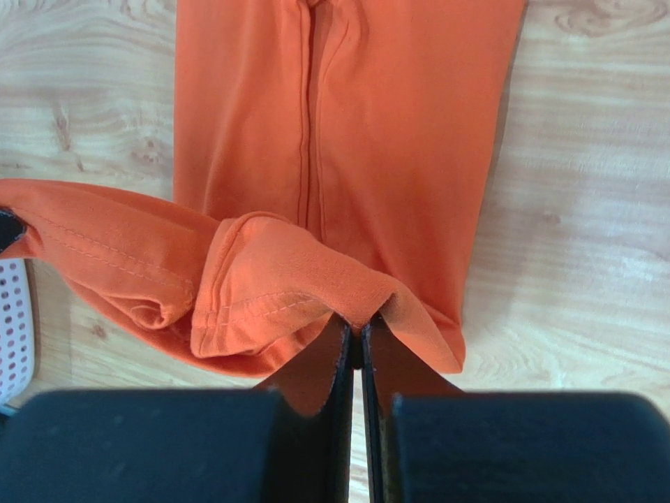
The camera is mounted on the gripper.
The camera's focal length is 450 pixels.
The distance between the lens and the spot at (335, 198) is 27.1 cm.
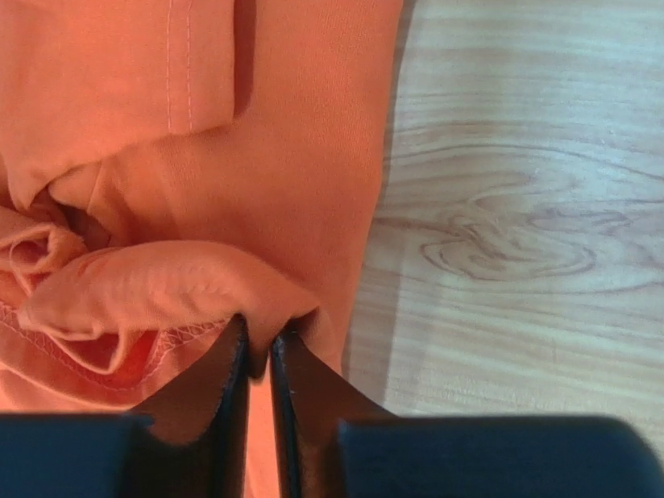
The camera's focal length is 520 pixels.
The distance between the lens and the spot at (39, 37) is 14.7 cm.
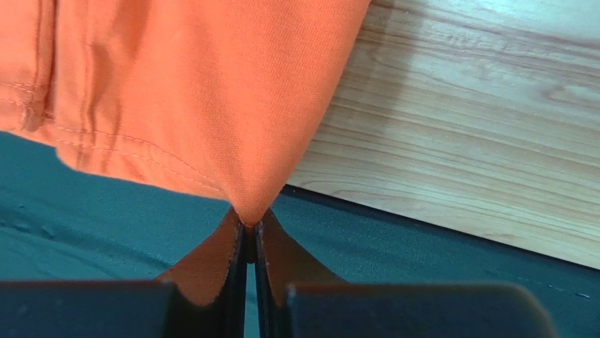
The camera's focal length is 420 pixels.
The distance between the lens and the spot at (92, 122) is 14.8 cm.
